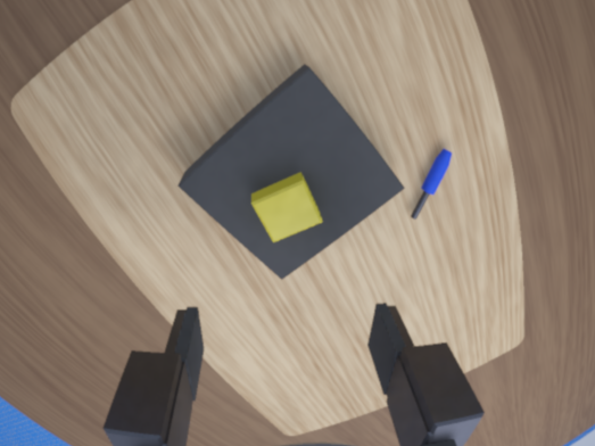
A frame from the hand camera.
Input: From this vantage point, how far off is the box at column 286, row 151 (mm)?
Output: 161 mm.
Input: Tell me the depth offset from the block at column 286, row 207 to the plug at column 432, row 180. In mm, please.
Output: 28 mm.
Input: How far away does the point at column 528, row 66 sit from the point where this was shot (mm)?
Output: 170 mm.
Input: Is the point at column 506, row 121 out past 100 mm from the camera? Yes or no?
Output: Yes.
Input: Is the camera more than 300 mm away from the point at column 215, row 158? Yes or no?
Output: No.
Input: Is the point at column 375, row 156 nearer to the camera than the point at column 234, row 279, or the other way round?
Output: The point at column 375, row 156.
